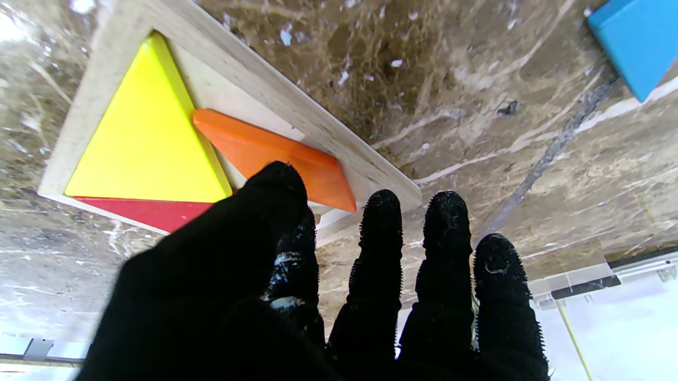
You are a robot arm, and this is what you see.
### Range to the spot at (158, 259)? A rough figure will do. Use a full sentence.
The depth of the spot at (158, 259) is 0.06 meters.

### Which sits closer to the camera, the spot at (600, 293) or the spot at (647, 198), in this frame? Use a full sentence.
Between the spot at (600, 293) and the spot at (647, 198), the one more in the foreground is the spot at (647, 198).

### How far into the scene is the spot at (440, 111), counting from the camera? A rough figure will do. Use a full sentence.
The z-distance from the camera to the spot at (440, 111) is 0.14 meters.

